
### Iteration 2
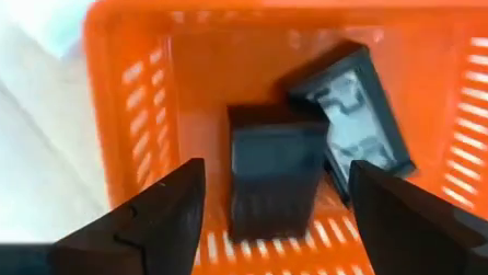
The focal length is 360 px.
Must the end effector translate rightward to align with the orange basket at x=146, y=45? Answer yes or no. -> no

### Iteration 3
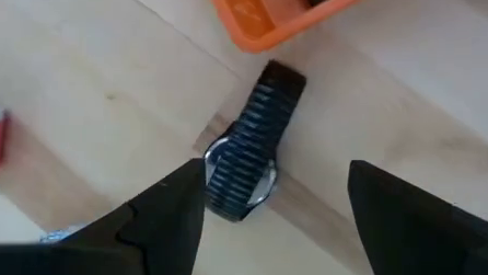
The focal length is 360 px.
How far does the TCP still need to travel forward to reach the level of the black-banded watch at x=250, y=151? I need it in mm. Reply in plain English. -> Around 39 mm forward.
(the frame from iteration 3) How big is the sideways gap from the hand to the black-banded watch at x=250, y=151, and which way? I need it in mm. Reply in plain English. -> Something like 9 mm to the left.
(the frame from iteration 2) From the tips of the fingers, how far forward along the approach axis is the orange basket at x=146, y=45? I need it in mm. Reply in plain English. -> Around 13 mm to go.
